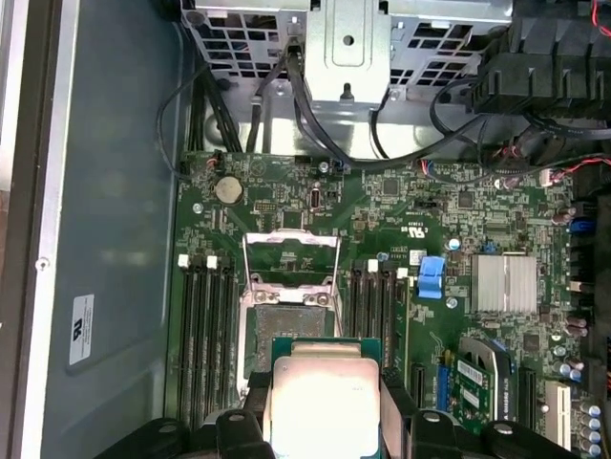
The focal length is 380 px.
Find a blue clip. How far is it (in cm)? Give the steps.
Pixel: (431, 277)
Endpoints: (429, 298), (432, 255)
Size in the image = √((432 - 429)² + (298 - 255)²) = 43 px
Real size ≈ 3.2 cm
Depth = focal length × real size / size in the image = 380 × 3.2 / 43 = 28.3 cm
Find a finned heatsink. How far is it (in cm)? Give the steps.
Pixel: (505, 281)
Endpoints: (472, 284), (537, 284)
Size in the image = 537 - 472 = 65 px
Real size ≈ 4.6 cm
Depth = focal length × real size / size in the image = 380 × 4.6 / 65 = 26.9 cm
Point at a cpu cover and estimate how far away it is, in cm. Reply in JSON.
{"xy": [291, 256], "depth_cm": 28.6}
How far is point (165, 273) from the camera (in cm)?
27.6
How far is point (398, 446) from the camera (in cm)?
11.5
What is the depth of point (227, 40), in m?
0.250
